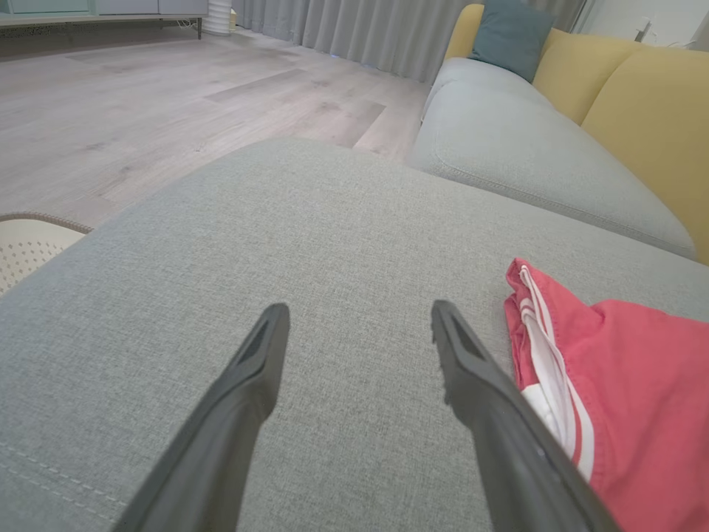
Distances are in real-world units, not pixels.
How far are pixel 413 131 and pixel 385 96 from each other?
2.286 feet

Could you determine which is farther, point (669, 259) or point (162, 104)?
point (162, 104)

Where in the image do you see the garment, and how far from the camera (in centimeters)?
(662, 399), 19.5 centimeters

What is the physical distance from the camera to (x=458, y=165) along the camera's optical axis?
66.9 cm

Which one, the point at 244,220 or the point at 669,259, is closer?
the point at 244,220

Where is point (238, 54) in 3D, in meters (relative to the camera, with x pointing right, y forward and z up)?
(-0.813, 2.577, 1.491)

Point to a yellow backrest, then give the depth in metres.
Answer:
[698,147], 0.793 metres

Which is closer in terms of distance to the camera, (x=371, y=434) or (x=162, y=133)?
(x=371, y=434)

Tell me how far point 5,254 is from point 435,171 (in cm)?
72.7

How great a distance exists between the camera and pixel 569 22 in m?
2.95

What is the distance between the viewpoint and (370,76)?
3.10 meters

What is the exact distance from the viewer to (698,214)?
729mm

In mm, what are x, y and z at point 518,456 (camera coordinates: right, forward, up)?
(29, 62, -34)

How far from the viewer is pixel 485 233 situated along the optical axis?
36.0 centimetres

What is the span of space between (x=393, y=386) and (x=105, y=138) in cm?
133.8

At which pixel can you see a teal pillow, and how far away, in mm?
(509, 37), 2338 mm

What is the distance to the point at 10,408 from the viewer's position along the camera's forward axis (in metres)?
0.17

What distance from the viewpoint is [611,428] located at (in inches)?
7.20

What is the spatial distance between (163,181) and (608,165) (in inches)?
45.42

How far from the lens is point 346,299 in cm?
25.0
